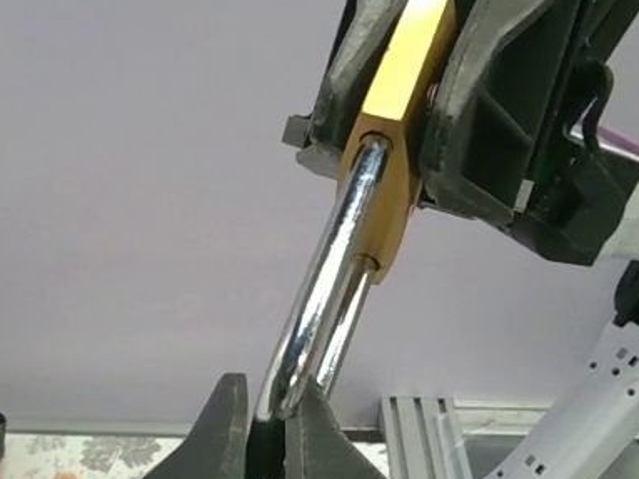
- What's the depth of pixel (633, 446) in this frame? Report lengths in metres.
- It's roughly 0.835m from the lens.
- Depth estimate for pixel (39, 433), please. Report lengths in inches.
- Maybe 32.1in.
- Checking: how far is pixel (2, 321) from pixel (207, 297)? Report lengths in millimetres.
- Straight line: 245mm.
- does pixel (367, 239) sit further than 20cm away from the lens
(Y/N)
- N.
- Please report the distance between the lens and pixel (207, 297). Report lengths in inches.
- 31.7in or so.
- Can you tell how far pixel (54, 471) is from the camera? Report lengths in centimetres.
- It's 75.9cm away.
